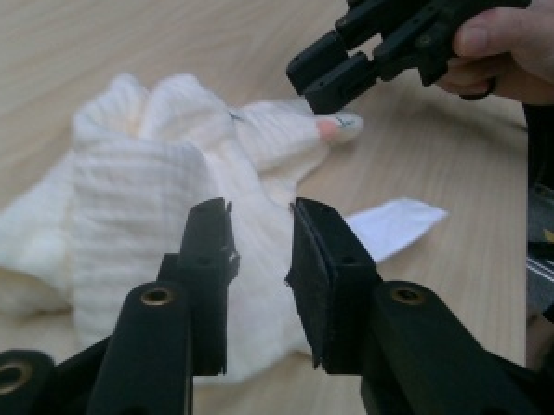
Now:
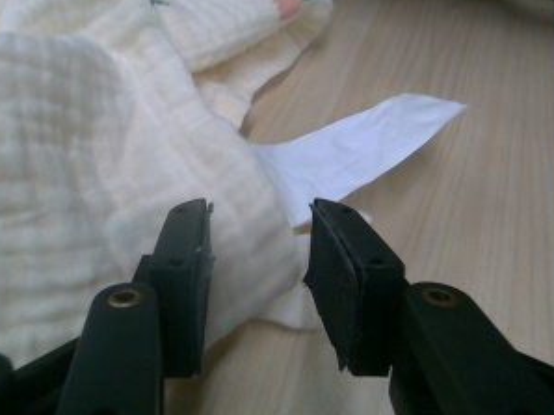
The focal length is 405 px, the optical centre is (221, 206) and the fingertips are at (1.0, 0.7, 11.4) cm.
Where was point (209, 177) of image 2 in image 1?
[270, 245]
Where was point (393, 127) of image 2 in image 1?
[396, 222]
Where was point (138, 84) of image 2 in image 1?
[219, 175]
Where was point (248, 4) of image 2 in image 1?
[297, 128]
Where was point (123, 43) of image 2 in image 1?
[210, 147]
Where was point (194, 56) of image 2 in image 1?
[258, 161]
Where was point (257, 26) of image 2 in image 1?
[303, 145]
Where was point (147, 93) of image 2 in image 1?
[225, 182]
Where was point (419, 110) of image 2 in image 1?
[414, 212]
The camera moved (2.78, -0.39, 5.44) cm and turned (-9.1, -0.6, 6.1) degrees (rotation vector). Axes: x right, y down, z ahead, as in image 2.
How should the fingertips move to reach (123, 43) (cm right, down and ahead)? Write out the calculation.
Same point in image 1: (210, 147)
Lens distortion: small
Without the rotation = (210, 147) rotated by (9.1, 0.6, -6.1) degrees = (204, 81)
Shift in x = 204 - 123 = 81 px
Pixels from centre = 204 - 221 = -17 px
Depth = (focal length * move right - pixels from centre * move ahead) / shift = (405 * 2.78 - (-17) * 5.44) / 81 = (1125.9 - (-92.48)) / 81 = 1218.38 / 81 = 15.0 cm
Right of the camera = (x - centre x) * depth / focal length = (123 - 221) * 15.0 / 405 = -3.6 cm
Down from the camera = (y - centre y) * depth / focal length = (43 - 206) * 15.0 / 405 = -6.0 cm
From the fingertips = (right, down, depth) - fingertips = (-3.6, -6.0, 15.0) - (1.0, 0.7, 11.4) = (-4.6, -6.7, 3.6) cm
Between the fingers? no
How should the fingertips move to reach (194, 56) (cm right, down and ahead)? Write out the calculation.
Same point in image 1: (258, 161)
Lens distortion: small
Without the rotation = (258, 161) rotated by (9.1, 0.6, -6.1) degrees = (255, 90)
Shift in x = 255 - 194 = 61 px
Pixels from centre = 255 - 221 = 34 px
Depth = (focal length * move right - pixels from centre * move ahead) / shift = (405 * 2.78 - 34 * 5.44) / 61 = (1125.9 - 184.96) / 61 = 940.94 / 61 = 15.4 cm
Right of the camera = (x - centre x) * depth / focal length = (194 - 221) * 15.4 / 405 = -1.0 cm
Down from the camera = (y - centre y) * depth / focal length = (56 - 206) * 15.4 / 405 = -5.7 cm
From the fingertips = (right, down, depth) - fingertips = (-1.0, -5.7, 15.4) - (1.0, 0.7, 11.4) = (-2.0, -6.4, 4.0) cm
Between the fingers? no
